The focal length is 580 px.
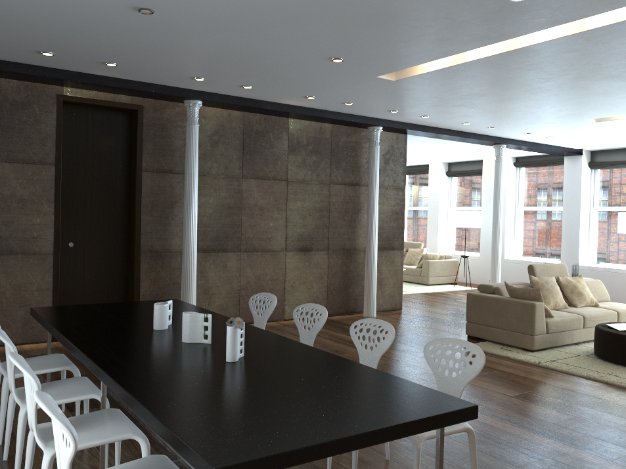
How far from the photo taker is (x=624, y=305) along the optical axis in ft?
26.6

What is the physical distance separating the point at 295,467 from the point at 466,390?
2.22m

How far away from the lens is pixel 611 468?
3.60 meters

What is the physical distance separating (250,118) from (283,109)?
0.51 m

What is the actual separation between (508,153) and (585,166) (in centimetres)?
157

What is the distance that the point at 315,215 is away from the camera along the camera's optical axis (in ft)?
28.2

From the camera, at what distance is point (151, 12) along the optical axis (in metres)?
4.31

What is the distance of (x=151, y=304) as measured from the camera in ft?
16.1

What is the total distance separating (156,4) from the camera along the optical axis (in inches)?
164

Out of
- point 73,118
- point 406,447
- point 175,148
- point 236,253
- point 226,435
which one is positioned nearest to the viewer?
point 226,435

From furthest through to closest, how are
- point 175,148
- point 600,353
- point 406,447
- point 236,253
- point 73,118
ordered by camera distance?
1. point 236,253
2. point 175,148
3. point 73,118
4. point 600,353
5. point 406,447

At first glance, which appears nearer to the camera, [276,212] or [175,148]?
[175,148]

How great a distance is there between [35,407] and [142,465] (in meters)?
0.59

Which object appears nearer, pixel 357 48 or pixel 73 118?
pixel 357 48

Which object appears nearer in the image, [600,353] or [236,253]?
[600,353]

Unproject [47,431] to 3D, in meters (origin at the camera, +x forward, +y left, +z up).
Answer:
(2.81, 1.28, -0.95)

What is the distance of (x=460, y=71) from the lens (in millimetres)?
5828

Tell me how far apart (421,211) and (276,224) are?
27.6 ft

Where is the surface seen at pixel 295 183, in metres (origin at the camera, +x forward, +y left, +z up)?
(8.37, 0.25, 0.74)

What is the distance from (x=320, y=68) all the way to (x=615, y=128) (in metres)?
5.55

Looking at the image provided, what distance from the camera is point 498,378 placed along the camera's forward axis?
5.60 meters

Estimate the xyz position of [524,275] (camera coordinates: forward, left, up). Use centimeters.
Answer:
(1279, -464, -91)

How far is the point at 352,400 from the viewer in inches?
96.5
